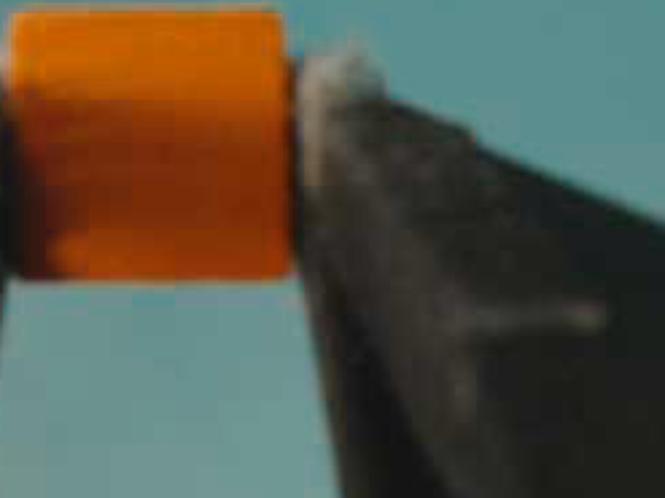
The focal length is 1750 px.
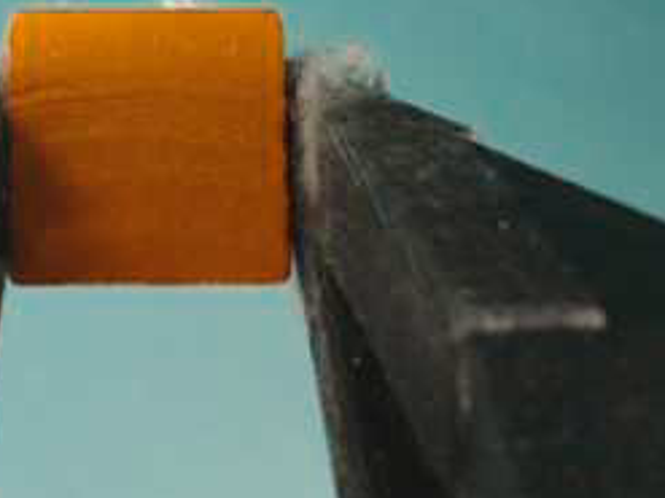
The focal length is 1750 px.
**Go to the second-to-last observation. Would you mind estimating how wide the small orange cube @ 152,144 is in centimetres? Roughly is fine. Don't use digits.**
two centimetres

